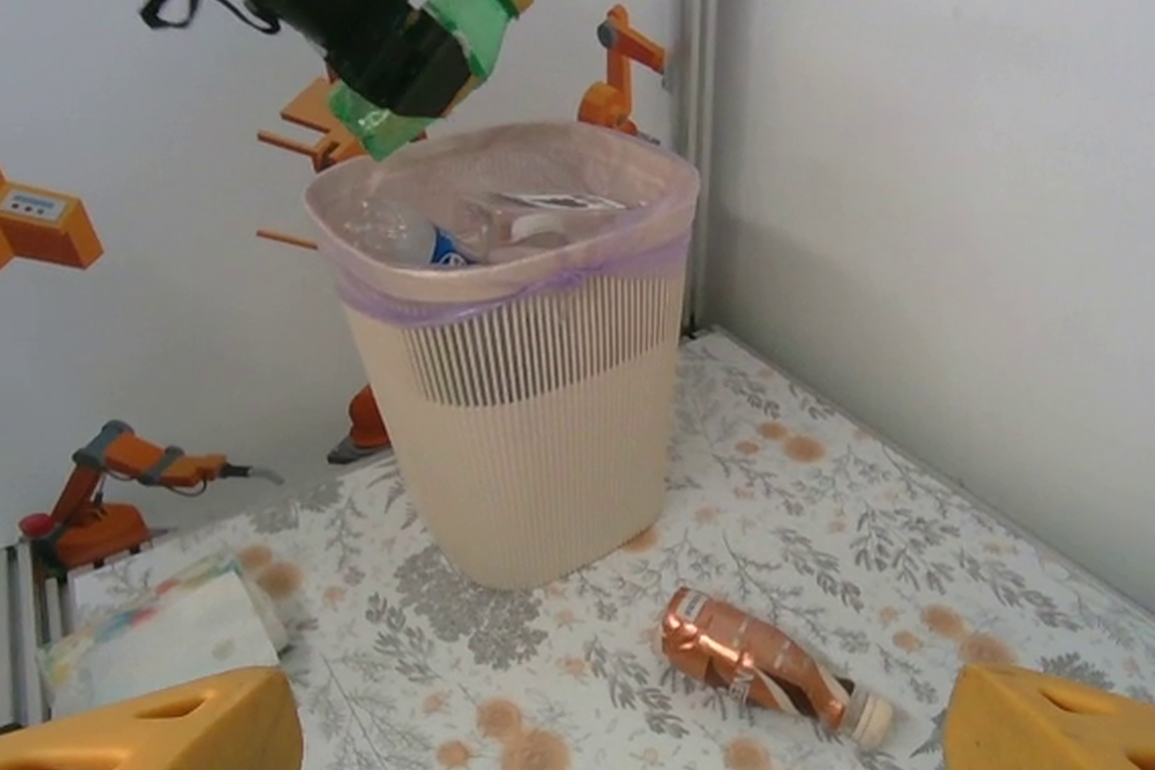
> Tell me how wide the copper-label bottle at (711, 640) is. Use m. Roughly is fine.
Something like 0.05 metres.
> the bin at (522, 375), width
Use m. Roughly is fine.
Just about 0.23 metres.
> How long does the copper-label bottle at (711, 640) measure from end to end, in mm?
Maybe 164 millimetres.
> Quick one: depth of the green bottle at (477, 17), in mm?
That's 529 millimetres.
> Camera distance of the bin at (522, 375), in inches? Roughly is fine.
Looks like 20 inches.
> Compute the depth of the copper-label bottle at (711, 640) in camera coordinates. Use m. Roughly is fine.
Close to 0.55 metres.
